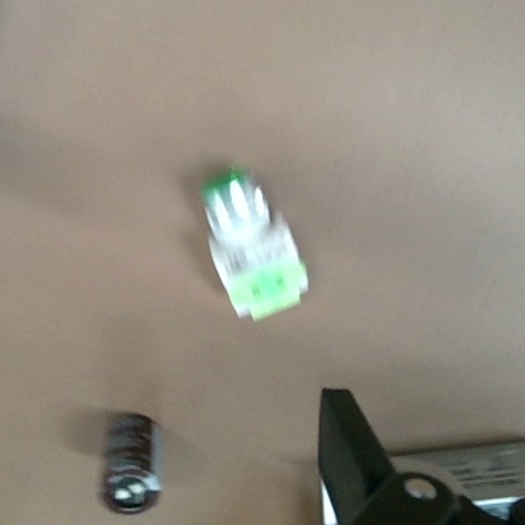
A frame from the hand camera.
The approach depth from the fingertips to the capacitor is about 0.112 m.
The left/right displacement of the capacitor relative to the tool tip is 0.014 m to the left.
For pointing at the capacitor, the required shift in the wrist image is down.
